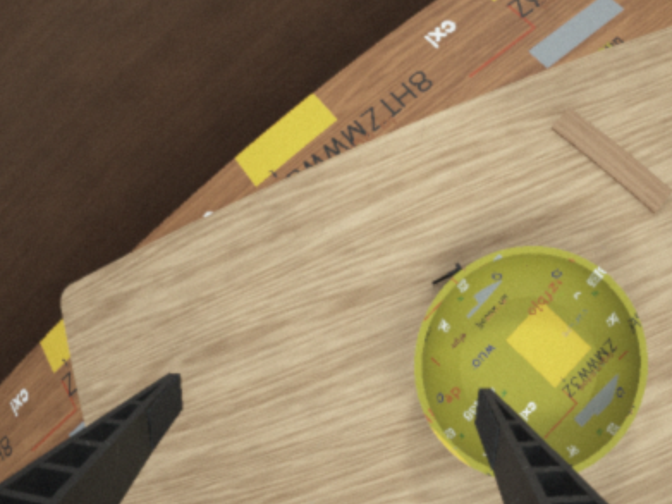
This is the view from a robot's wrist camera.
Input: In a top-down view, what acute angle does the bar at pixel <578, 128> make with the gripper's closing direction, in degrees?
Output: roughly 43°
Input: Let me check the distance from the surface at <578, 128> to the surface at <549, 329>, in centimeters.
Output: roughly 12.2 centimeters
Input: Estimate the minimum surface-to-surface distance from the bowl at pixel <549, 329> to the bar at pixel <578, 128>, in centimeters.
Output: roughly 6.2 centimeters
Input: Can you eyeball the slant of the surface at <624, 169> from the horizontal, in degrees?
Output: roughly 1°
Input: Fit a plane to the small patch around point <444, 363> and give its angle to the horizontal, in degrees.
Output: roughly 46°
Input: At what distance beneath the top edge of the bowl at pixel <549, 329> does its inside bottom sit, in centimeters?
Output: roughly 3.0 centimeters
